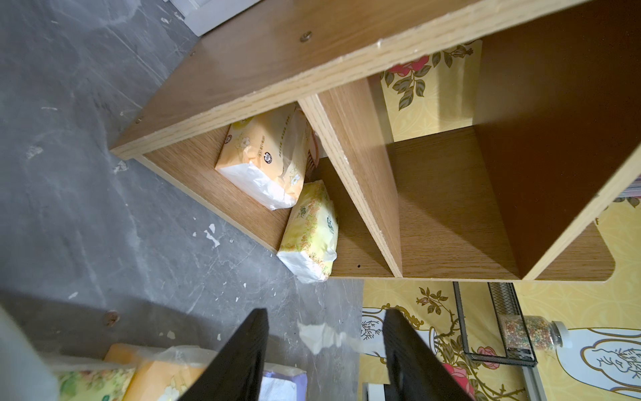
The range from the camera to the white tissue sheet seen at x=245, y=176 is 230mm.
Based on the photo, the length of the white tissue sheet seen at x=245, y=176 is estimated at 80mm.
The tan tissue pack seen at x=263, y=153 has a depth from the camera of 229mm.
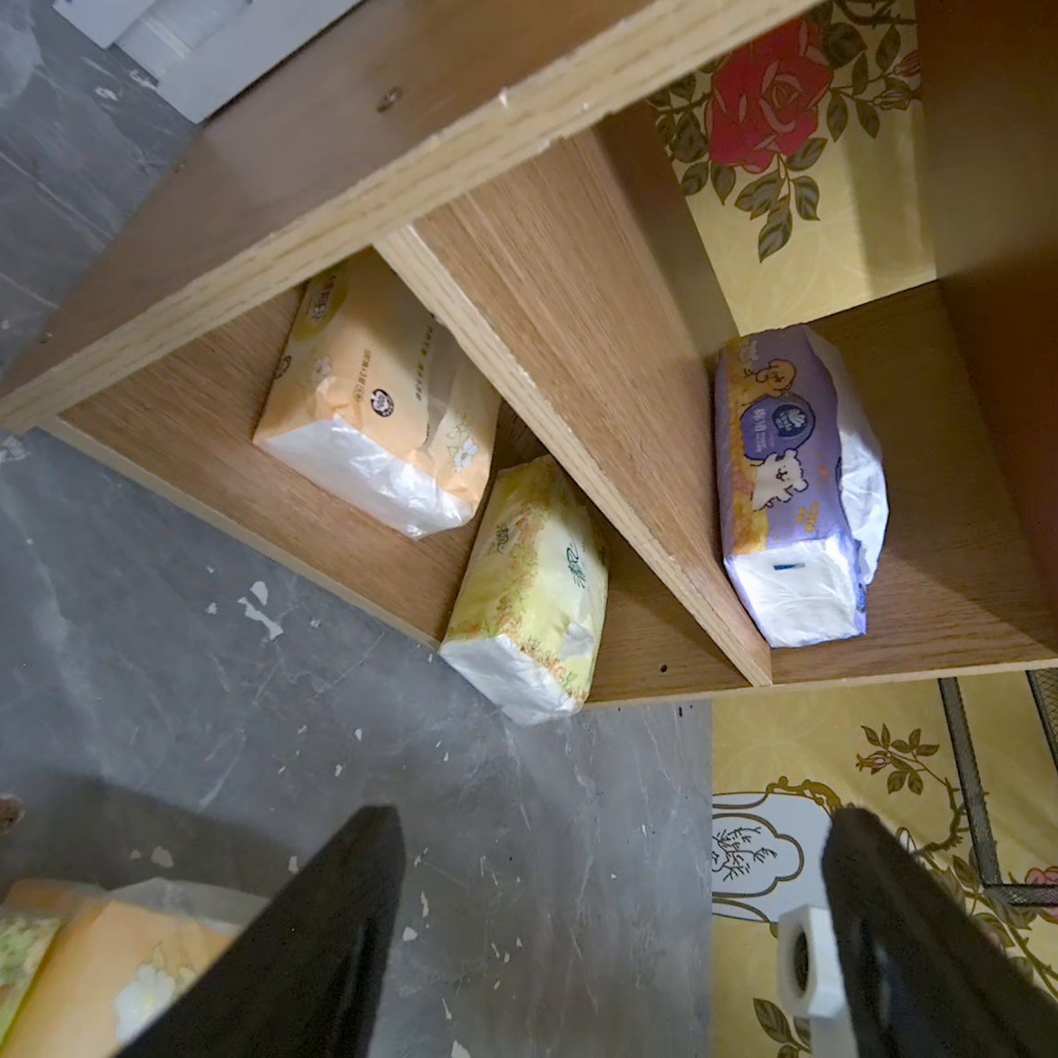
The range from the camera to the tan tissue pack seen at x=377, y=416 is 252mm.
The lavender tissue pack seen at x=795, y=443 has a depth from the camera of 295mm.
